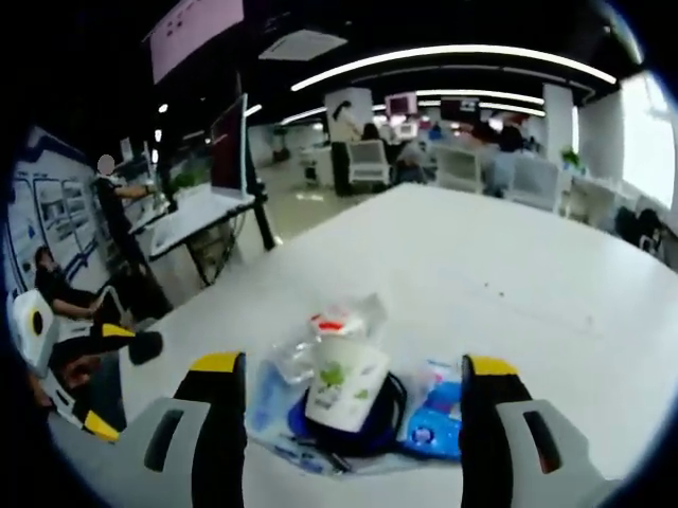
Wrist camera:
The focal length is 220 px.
- What's the spatial distance between the spot at (x=305, y=164) and the spot at (x=290, y=185) (meters)?
= 0.56
- What's the spatial distance between the spot at (x=182, y=150) and the spot at (x=281, y=210) (meters)?
= 3.11
- What's the spatial distance between the spot at (x=394, y=285) and the spot at (x=324, y=200) (meters)?
= 3.28
- How far is the spot at (x=324, y=200) from where the picture was taken (meters)?
= 3.48
- Is the distance from the camera to the spot at (x=281, y=210) greater than the distance to the spot at (x=305, y=164)?
= No.
- Depth reading at the spot at (x=394, y=285) (meters)?
= 0.38
- distance from camera to the spot at (x=290, y=185) (meters)?
= 4.52
- please estimate depth for the spot at (x=196, y=265)
Report lengths in meters.
= 1.29
